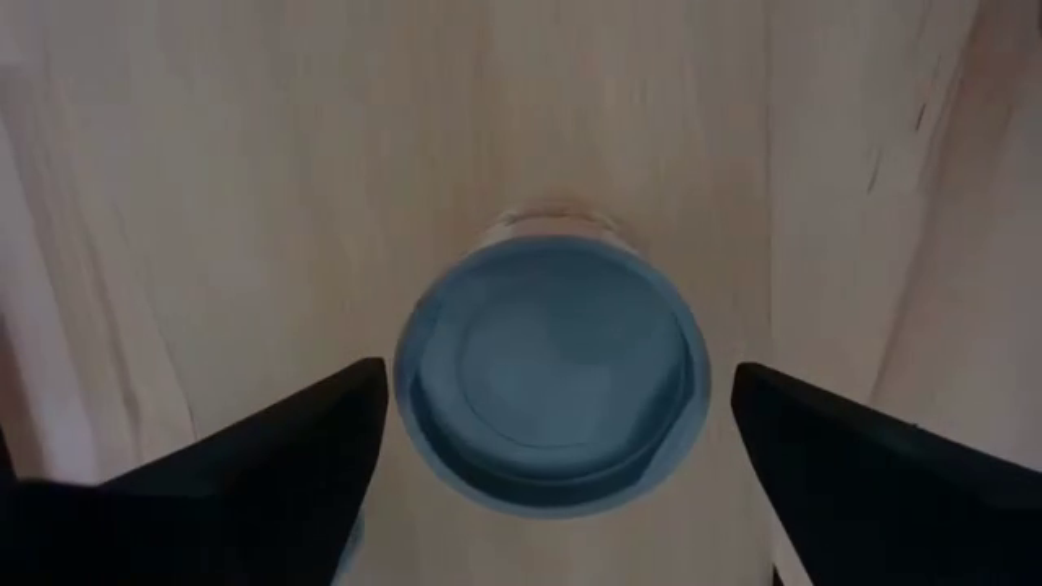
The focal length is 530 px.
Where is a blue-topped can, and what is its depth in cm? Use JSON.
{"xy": [551, 373], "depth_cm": 11.6}
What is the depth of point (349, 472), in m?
0.086
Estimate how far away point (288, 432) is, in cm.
7.1
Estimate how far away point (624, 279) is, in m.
0.109
